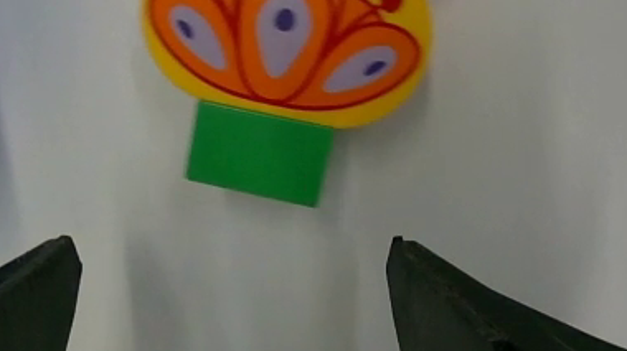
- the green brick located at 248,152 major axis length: 1.2 in.
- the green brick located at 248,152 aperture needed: 0.7 in.
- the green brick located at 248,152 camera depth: 5.8 in.
